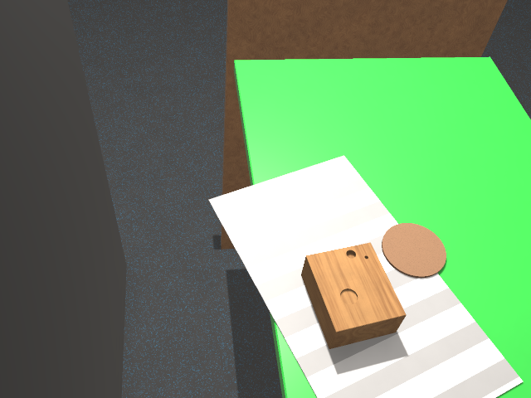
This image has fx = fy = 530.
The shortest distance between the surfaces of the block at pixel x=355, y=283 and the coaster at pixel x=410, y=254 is 35 mm.
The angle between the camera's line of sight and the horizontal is 50°.
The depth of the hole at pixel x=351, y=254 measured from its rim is 7 mm.
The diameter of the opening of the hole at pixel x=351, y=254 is 13 mm.
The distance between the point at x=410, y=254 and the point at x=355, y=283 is 134 mm.
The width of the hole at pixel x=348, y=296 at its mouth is 22 mm.
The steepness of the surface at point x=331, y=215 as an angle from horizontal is 0°.
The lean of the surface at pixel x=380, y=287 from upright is 90°.
